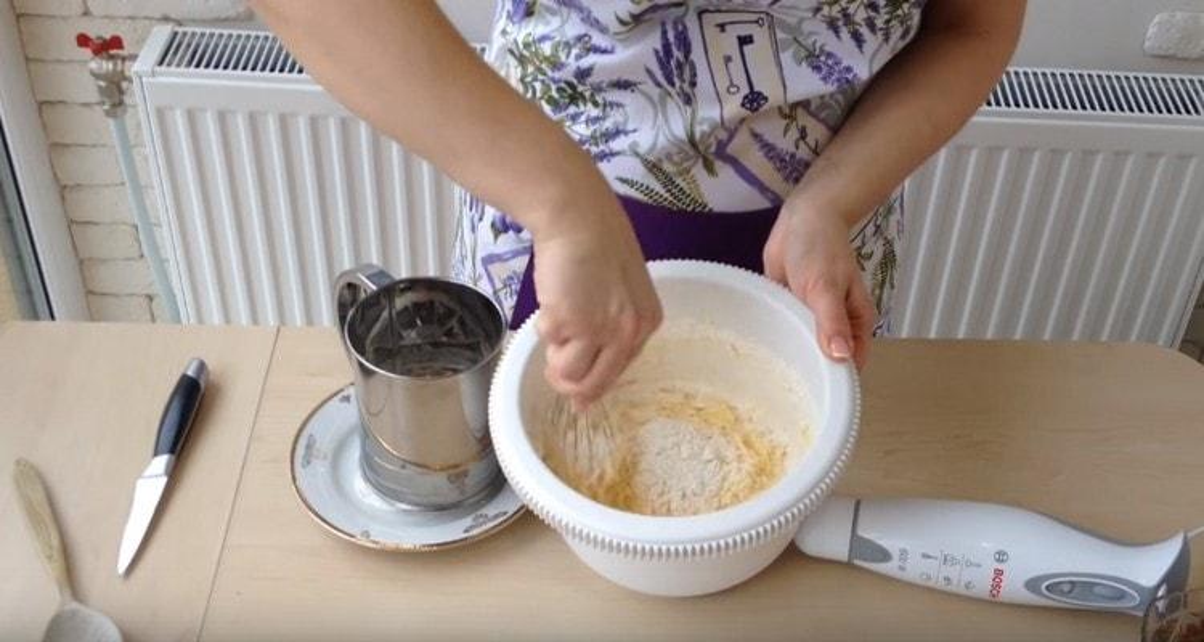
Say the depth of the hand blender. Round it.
That's 122 cm.
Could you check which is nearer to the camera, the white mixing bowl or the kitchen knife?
The white mixing bowl is nearer.
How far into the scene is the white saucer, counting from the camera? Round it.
128 cm from the camera.
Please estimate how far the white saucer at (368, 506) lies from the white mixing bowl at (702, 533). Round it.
Roughly 25 cm in a straight line.
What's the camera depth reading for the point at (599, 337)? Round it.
Maybe 114 cm.
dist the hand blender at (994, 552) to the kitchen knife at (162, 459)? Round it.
About 54 cm, straight-line.
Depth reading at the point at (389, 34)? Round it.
That's 113 cm.
